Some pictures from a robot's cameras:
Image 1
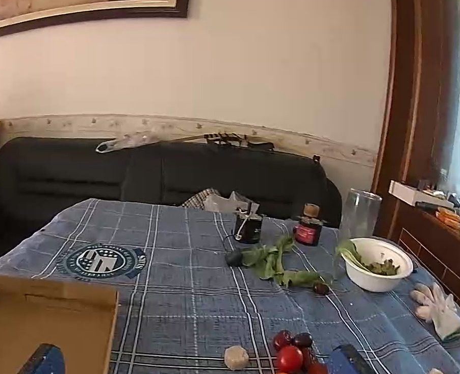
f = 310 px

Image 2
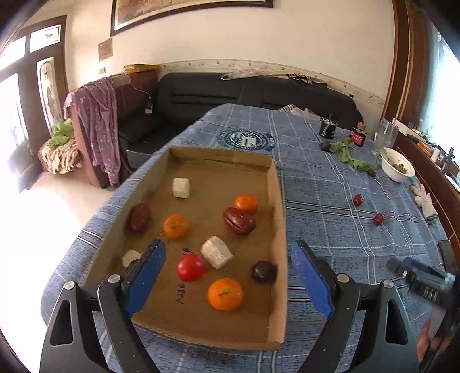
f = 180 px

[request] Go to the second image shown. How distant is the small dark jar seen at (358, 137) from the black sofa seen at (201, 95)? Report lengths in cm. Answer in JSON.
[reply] {"result_cm": 123.2}
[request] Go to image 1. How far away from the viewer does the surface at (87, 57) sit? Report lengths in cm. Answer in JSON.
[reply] {"result_cm": 156.6}
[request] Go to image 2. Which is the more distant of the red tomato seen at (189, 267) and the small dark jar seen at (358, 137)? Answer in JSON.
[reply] {"result": "small dark jar"}
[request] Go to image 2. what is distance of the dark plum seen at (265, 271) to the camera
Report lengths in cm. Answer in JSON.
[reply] {"result_cm": 17.7}
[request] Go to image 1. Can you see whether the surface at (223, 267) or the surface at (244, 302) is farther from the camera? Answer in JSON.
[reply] {"result": "surface at (223, 267)"}
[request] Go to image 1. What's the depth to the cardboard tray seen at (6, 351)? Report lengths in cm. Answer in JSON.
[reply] {"result_cm": 23.6}
